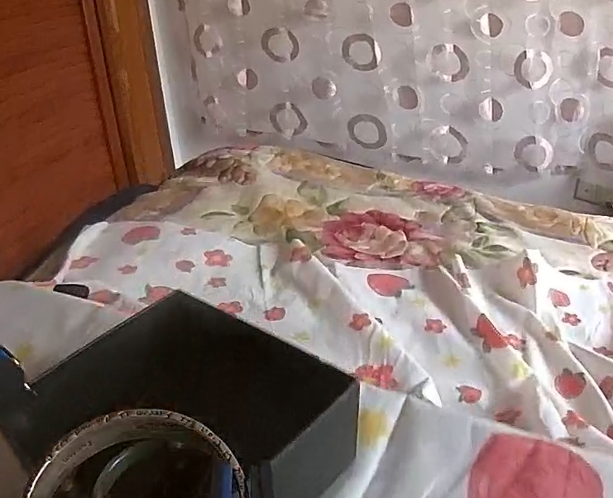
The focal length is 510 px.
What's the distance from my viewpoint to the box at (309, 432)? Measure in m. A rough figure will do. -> 0.19
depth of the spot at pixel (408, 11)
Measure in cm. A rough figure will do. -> 171
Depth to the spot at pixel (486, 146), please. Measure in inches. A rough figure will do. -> 73
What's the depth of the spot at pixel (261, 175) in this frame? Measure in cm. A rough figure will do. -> 123
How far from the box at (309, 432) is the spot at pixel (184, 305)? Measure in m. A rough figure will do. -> 0.12
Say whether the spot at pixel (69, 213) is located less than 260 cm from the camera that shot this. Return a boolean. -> true
